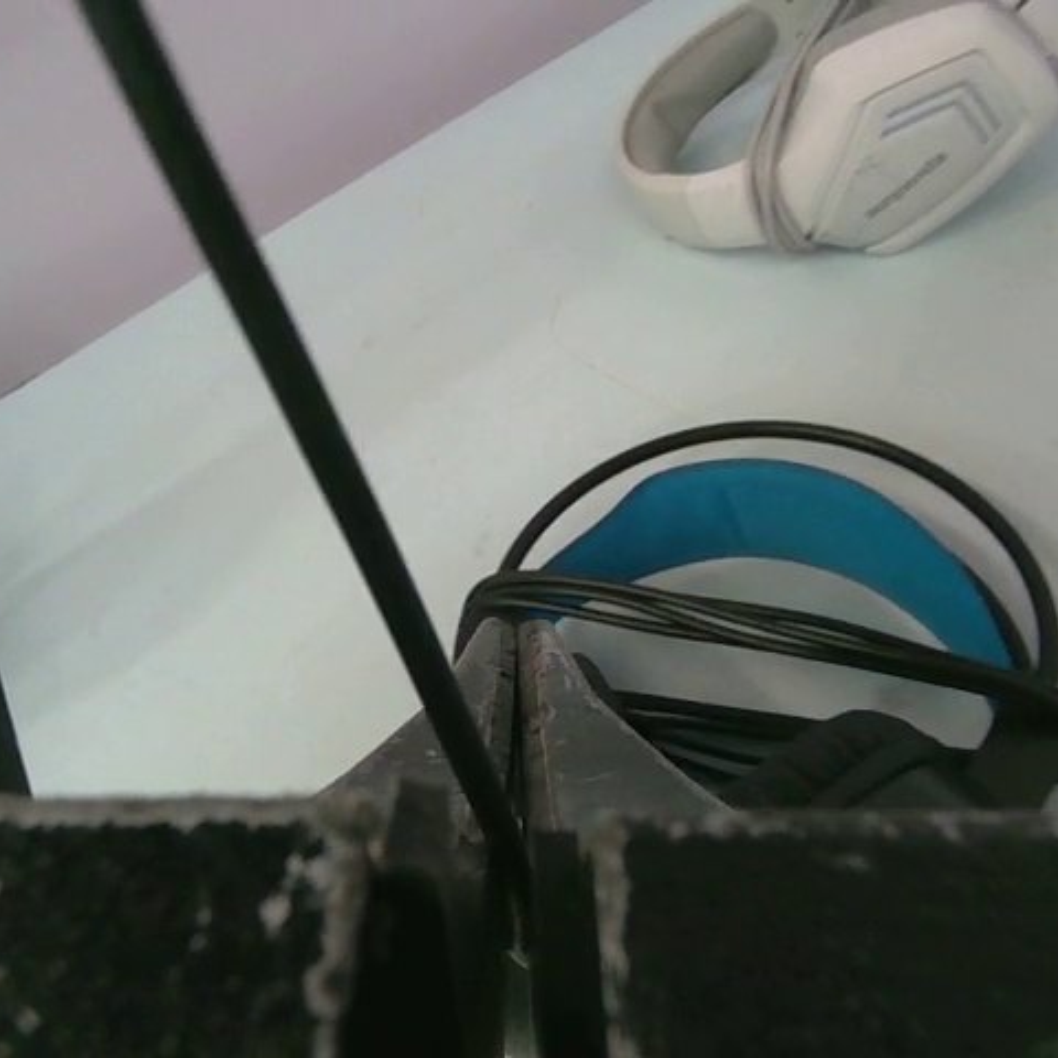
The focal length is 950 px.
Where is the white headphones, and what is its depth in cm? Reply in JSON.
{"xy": [922, 87], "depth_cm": 36.9}
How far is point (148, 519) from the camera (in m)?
0.47
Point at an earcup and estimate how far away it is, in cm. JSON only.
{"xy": [865, 748], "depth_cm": 20.8}
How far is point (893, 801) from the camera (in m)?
0.20
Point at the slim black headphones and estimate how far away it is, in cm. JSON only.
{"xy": [721, 508], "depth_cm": 33.3}
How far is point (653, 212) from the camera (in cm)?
46.4
